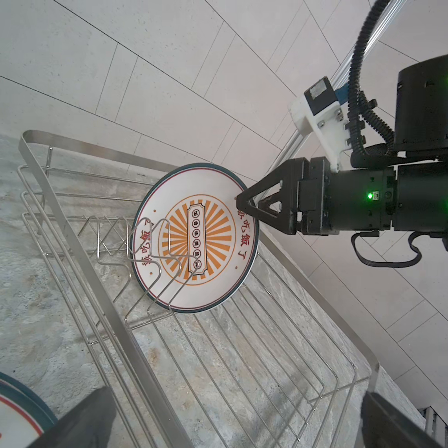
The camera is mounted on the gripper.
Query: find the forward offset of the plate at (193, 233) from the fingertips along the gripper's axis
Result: Around 10.1 inches to go.
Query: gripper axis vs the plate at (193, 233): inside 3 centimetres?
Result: no
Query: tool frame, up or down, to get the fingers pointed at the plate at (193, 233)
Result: It's down.
